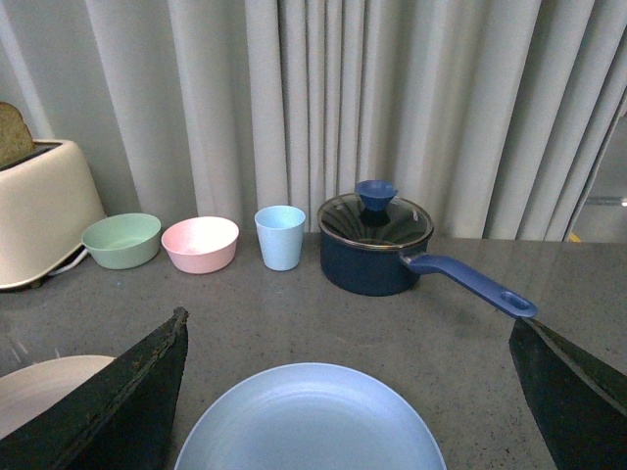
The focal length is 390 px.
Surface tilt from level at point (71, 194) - 86 degrees
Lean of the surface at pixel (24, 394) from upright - 65 degrees
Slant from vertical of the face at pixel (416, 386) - 90 degrees
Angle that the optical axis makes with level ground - 29 degrees
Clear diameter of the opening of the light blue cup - 75 millimeters
